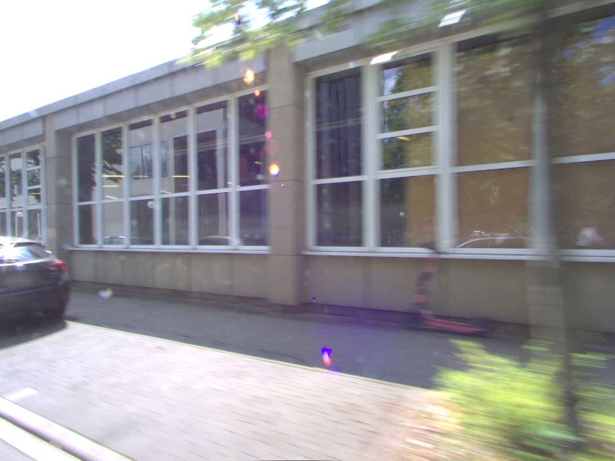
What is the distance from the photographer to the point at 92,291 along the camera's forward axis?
936cm

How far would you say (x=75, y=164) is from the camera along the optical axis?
34.8ft

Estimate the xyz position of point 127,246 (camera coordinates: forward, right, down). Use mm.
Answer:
(9410, -4583, 383)

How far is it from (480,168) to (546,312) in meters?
2.05

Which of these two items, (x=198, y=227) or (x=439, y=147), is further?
(x=198, y=227)

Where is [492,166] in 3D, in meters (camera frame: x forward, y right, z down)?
(5.43, 2.60, -0.86)

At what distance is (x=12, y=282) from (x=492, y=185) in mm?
7135

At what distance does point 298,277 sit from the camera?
21.3 ft

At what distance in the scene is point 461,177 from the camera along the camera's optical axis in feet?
18.7

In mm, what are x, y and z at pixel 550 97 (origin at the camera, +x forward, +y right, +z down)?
(2202, 1375, -724)

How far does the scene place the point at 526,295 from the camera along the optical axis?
5.06m

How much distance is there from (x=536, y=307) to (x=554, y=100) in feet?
12.0

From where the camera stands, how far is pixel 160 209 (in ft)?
29.1

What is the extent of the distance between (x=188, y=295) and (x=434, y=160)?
5668mm

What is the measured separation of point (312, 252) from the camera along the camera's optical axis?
6.76 meters

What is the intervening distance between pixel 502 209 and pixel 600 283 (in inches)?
56.7

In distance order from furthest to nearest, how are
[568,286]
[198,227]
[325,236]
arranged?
[198,227]
[325,236]
[568,286]

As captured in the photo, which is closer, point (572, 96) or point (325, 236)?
point (572, 96)

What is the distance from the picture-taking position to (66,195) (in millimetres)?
10375

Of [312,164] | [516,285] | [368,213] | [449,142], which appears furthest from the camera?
[312,164]

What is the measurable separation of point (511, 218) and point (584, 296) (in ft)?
11.9

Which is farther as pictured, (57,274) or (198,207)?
(198,207)

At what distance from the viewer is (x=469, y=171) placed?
557cm
